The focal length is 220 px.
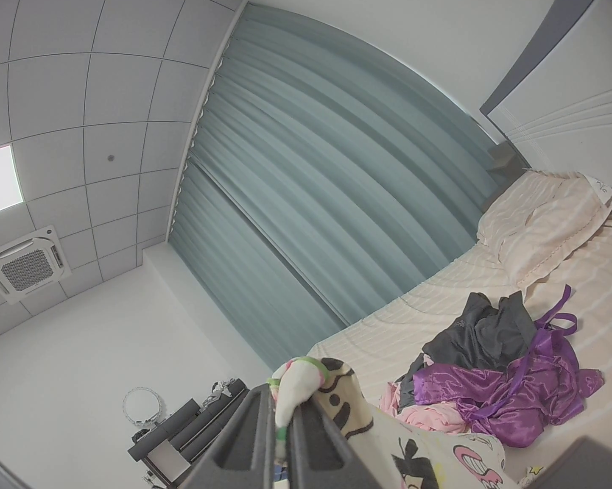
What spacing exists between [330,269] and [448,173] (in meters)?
1.122

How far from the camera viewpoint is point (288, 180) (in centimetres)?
178.9

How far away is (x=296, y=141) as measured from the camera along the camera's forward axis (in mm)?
1654

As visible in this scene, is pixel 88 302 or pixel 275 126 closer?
pixel 275 126

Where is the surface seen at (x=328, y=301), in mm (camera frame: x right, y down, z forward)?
(213, 509, 1937)

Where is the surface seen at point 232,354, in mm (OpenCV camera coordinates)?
(-975, 1486, 2616)

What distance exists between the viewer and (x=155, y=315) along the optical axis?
2.635 metres

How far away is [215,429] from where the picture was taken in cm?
182.8

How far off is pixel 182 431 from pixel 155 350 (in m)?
1.187

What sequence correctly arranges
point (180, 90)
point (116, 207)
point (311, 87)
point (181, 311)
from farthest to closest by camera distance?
1. point (181, 311)
2. point (116, 207)
3. point (180, 90)
4. point (311, 87)

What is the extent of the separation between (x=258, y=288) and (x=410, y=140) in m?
1.983

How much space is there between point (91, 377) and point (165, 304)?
59.30 inches

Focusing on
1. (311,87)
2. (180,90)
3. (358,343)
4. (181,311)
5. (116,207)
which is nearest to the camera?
(358,343)

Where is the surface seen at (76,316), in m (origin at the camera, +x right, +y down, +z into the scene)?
(-3.173, 0.919, 1.922)

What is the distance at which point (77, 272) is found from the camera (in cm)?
190.7

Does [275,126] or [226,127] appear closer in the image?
[275,126]

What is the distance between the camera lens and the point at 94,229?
6.033 feet

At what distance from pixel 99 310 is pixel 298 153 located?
333.6cm

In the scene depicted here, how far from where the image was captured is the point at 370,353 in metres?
0.961

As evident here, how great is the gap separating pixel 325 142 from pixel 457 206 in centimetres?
98.4

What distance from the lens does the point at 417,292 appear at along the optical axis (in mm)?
1153

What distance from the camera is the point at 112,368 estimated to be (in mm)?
1849
